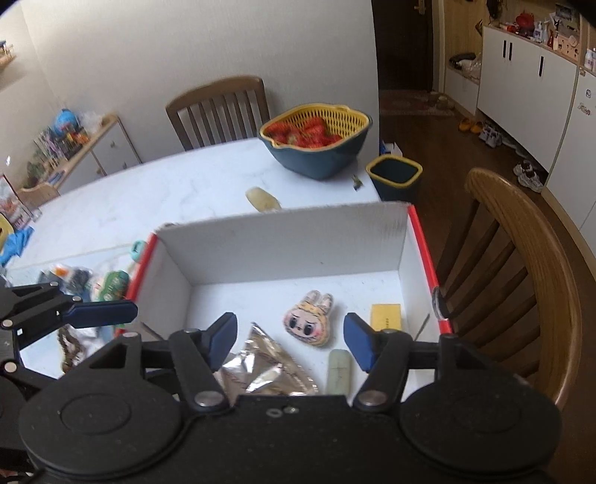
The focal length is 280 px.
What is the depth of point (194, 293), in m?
0.361
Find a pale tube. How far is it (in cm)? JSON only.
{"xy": [338, 371], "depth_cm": 25.1}
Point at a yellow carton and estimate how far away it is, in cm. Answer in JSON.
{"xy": [386, 315], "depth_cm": 26.1}
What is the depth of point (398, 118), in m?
2.110
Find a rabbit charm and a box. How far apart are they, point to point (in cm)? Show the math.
Rabbit charm: at (310, 319), depth ≈ 27.8 cm
Box: at (283, 245), depth ≈ 30.4 cm
Gap across the image ≈ 8.1 cm
Depth gap = 30.4 - 27.8 = 2.6 cm
Total distance = √(gap across the image² + depth gap²) = √(8.1² + 2.6²) = 8.5 cm
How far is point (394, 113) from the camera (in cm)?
217.9
